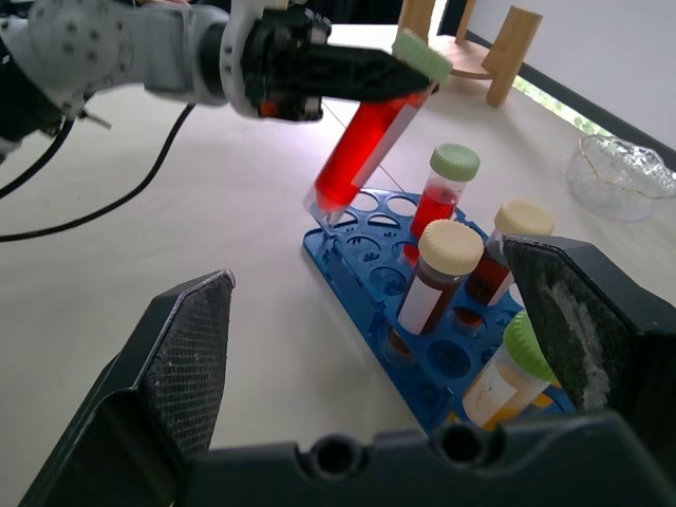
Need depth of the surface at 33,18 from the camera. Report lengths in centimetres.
22.2
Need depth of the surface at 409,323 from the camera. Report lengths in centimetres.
25.4
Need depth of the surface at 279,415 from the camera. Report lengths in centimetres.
25.5
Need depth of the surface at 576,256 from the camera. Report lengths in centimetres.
7.5
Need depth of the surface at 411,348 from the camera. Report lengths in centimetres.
25.2
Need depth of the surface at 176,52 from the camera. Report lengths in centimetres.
24.6
